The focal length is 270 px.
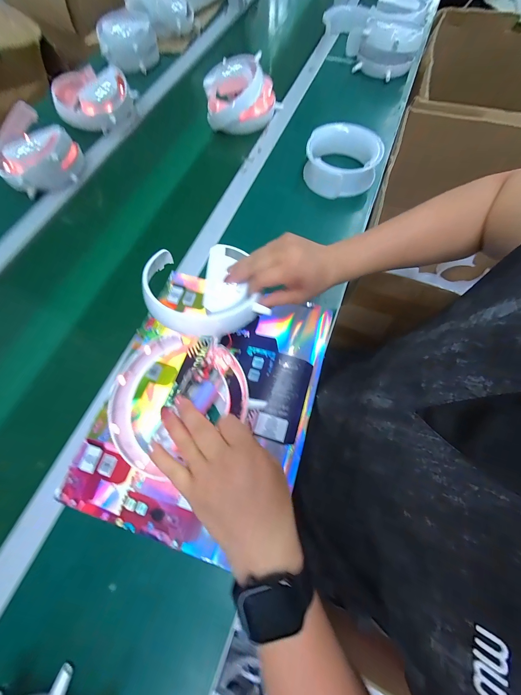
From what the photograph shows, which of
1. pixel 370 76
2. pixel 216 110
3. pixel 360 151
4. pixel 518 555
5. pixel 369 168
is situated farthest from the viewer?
pixel 370 76

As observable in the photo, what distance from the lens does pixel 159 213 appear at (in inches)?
29.90

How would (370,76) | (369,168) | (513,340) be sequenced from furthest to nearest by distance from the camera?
1. (370,76)
2. (369,168)
3. (513,340)

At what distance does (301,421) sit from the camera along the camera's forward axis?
1.236 ft

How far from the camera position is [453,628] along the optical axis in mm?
145

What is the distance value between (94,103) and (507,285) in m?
0.85

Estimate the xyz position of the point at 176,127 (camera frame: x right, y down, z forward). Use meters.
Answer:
(-0.237, -0.618, 0.758)

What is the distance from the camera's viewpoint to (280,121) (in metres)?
0.66

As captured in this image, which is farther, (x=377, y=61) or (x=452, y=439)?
(x=377, y=61)

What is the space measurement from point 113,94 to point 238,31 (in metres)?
0.61

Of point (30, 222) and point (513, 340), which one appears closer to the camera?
point (513, 340)

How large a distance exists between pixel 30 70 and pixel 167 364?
1639 mm

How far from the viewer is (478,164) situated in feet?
2.19

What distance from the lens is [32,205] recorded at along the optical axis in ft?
1.83

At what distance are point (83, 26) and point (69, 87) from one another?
124.5 centimetres

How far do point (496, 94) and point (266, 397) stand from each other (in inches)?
45.88

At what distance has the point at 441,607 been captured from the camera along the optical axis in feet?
0.50

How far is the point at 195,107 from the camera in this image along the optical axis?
79.3 centimetres

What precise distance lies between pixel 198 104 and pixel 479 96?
0.85m

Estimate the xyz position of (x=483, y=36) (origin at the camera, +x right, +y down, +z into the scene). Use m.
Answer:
(0.599, -0.836, 0.724)

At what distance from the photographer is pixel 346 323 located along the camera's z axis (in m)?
0.57

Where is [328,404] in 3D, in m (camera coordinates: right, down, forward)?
(0.086, 0.072, 0.340)

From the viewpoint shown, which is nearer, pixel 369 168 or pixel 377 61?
pixel 369 168
